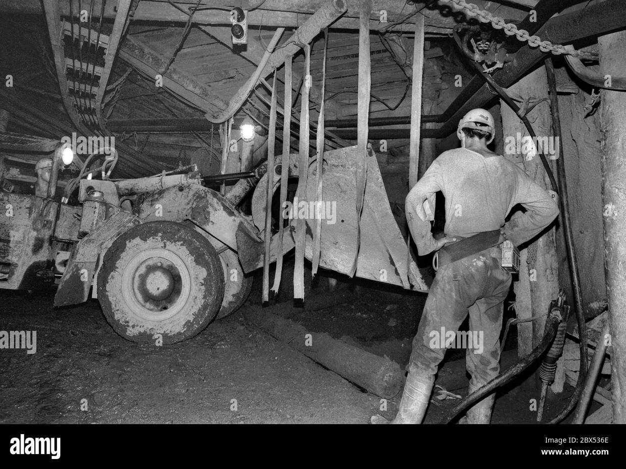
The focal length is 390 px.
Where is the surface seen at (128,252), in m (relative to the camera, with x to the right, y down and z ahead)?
(-1.85, 0.18, 3.90)

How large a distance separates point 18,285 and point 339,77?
4663mm

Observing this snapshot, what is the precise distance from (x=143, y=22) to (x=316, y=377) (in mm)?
4321

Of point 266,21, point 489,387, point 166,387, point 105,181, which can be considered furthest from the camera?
point 105,181

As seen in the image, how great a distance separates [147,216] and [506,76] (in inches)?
150

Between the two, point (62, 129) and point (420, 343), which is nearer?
point (420, 343)

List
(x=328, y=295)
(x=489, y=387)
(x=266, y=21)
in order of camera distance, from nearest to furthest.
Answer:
(x=489, y=387) → (x=266, y=21) → (x=328, y=295)

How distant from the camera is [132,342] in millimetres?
3865

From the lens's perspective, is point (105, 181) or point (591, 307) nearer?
point (591, 307)

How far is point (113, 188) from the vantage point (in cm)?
465

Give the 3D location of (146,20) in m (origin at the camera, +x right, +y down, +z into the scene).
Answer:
(-1.72, -2.22, 4.01)

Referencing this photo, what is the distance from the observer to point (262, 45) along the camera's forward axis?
14.3 ft

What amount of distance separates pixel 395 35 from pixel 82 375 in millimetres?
4306

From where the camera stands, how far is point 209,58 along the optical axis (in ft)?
16.5

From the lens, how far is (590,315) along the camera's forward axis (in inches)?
118

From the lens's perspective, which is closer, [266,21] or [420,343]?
[420,343]

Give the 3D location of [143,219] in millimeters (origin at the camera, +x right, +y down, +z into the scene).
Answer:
(-1889, -167, 4333)

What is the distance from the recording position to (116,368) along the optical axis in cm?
336

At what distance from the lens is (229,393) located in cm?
311

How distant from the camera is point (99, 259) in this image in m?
4.10

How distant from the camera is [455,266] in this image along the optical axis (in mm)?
2676
